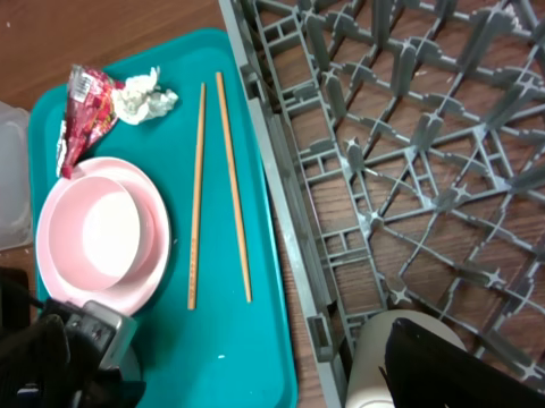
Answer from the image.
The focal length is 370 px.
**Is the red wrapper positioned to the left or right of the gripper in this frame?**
Left

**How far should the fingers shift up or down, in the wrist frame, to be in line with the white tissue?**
5 millimeters up

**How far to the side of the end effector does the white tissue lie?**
88 millimeters left

